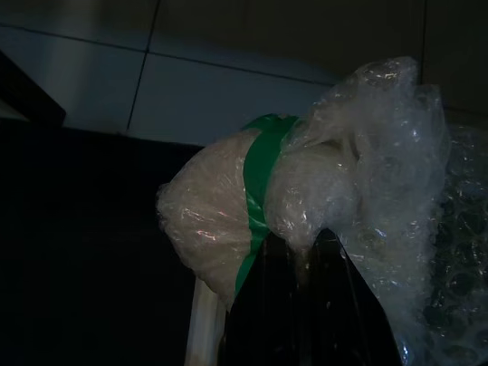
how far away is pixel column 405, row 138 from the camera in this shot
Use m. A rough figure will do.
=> 0.11 m.
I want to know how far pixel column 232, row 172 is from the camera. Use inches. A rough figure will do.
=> 5 in.
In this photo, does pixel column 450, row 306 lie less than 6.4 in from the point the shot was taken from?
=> Yes.
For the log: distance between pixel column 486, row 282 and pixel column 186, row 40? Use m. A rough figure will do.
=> 0.81 m.
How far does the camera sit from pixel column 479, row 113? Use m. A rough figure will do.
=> 0.83 m.
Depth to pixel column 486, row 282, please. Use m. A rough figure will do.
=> 0.12 m.
